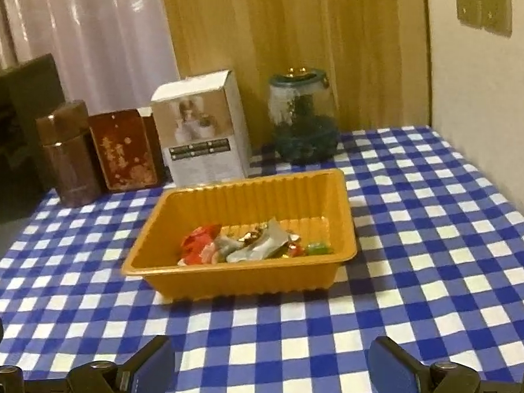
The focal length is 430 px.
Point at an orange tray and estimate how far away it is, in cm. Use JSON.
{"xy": [309, 204], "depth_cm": 63.4}
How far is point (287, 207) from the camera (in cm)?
63.9
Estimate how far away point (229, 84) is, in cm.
73.1
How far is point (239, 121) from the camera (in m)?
0.779
